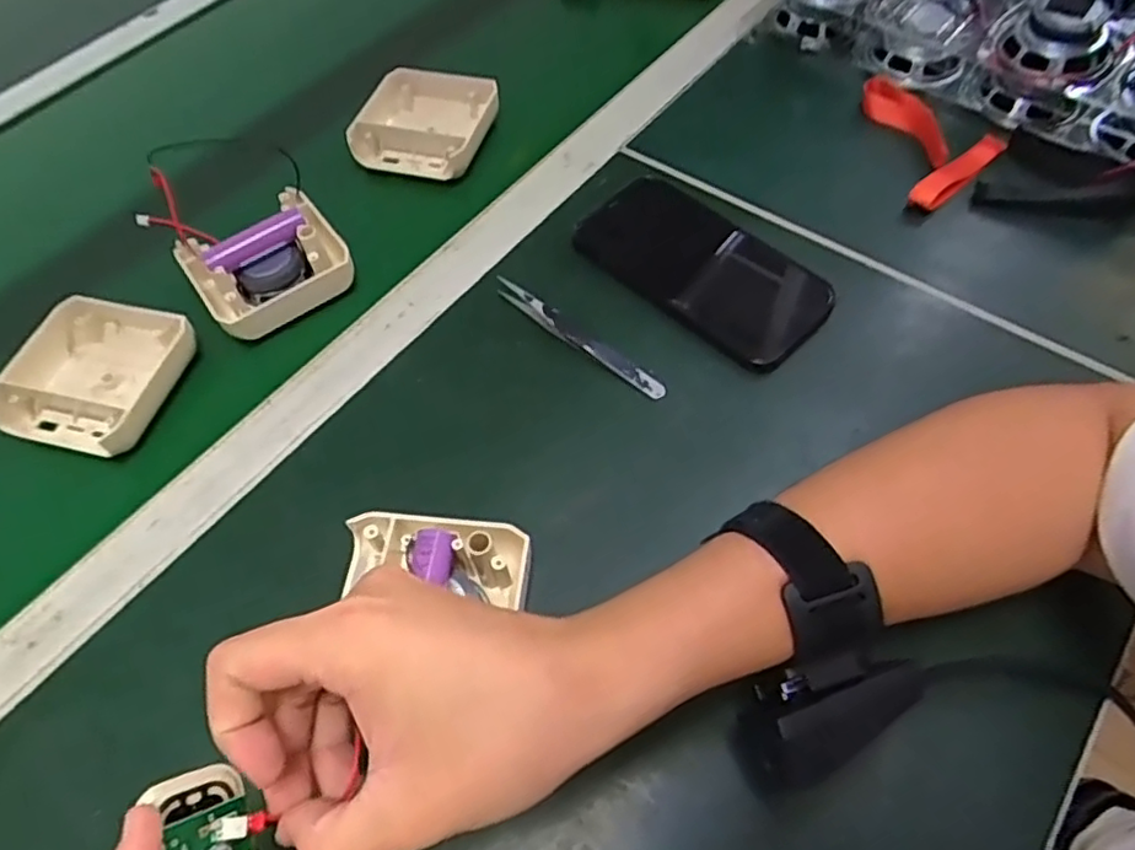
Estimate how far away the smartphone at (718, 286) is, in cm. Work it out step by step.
Edge pixels: (602, 204), (807, 340)
True size across the line of sight ≈ 15.6 cm
Apparent size = √((807 − 602)² + (340 − 204)²) = 246 px
Focal length ≈ 720 px
Depth = focal length × true size ÷ apparent size = 720 × 15.6 ÷ 246 = 45.7 cm
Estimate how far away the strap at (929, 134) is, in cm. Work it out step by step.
Edge pixels: (863, 84), (1000, 155)
True size across the line of sight ≈ 10.9 cm
Apparent size = √((1000 − 863)² + (155 − 84)²) = 154 px
Depth = focal length × true size ÷ apparent size = 720 × 10.9 ÷ 154 = 51.0 cm
